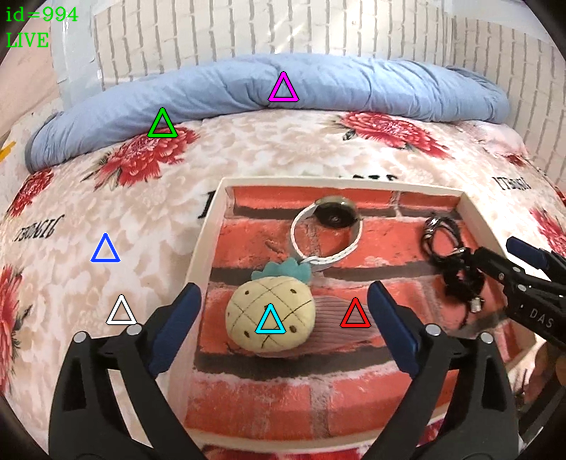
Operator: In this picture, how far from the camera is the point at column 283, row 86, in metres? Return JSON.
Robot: {"result_m": 0.472}
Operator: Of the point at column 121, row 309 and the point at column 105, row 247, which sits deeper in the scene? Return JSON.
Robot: {"result": "point at column 105, row 247"}
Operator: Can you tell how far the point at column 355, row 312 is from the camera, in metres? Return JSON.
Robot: {"result_m": 0.143}
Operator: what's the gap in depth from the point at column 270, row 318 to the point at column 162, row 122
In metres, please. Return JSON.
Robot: {"result_m": 0.349}
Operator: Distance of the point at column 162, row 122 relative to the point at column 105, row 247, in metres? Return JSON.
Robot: {"result_m": 0.409}
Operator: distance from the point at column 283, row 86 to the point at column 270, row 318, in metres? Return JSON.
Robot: {"result_m": 0.535}
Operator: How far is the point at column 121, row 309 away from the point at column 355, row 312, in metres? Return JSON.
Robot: {"result_m": 0.205}
